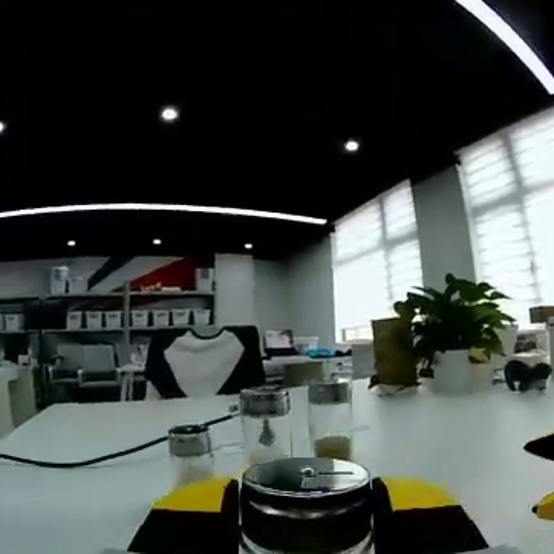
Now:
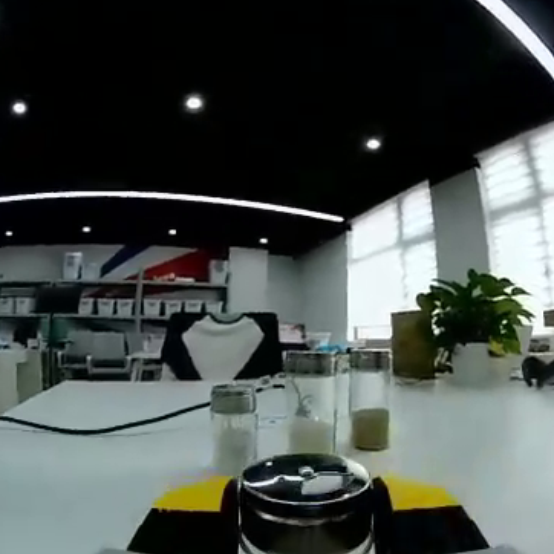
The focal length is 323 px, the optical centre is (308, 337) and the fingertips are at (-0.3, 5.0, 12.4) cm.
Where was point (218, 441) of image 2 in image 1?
[180, 479]
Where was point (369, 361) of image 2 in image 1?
[328, 394]
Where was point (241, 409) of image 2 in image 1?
[197, 452]
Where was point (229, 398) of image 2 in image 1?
[183, 443]
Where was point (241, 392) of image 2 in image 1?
[194, 438]
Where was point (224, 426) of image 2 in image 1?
[184, 465]
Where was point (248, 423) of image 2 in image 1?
[207, 462]
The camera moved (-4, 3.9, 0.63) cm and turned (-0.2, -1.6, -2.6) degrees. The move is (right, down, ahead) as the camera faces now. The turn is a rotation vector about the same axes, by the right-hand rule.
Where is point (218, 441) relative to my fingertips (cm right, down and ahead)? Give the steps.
Same point in image 1: (180, 479)
Lens distortion: too large to triangulate
Depth by eye ~ 28.0 cm
Right of the camera ~ -8.4 cm
Down from the camera ~ 9.6 cm
Offset = (right, down, depth) - fingertips = (-8.4, 9.6, 28.0) - (-0.3, 5.0, 12.4) = (-8.1, 4.6, 15.6) cm
Between the fingers? no
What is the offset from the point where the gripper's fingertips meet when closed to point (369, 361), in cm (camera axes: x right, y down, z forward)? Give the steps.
Same point in image 1: (328, 394)
Lens distortion: small
Without the rotation = (328, 394) rotated by (0.2, 1.6, 2.6) degrees = (334, 394)
Parallax in x = 334 - 369 = -35 px
Pixels from centre = 334 - 308 = 26 px
Depth = (focal length * move right - pixels from centre * move ahead) / parallax = (323 * (-4) - 26 * 0.63) / (-35) = (-1292 - 16.38) / (-35) = -1308.38 / (-35) = 37.4 cm
Right of the camera ~ 7.2 cm
Down from the camera ~ 2.9 cm
Offset = (right, down, depth) - fingertips = (7.2, 2.9, 37.4) - (-0.3, 5.0, 12.4) = (7.5, -2.1, 25.0) cm
Between the fingers? no
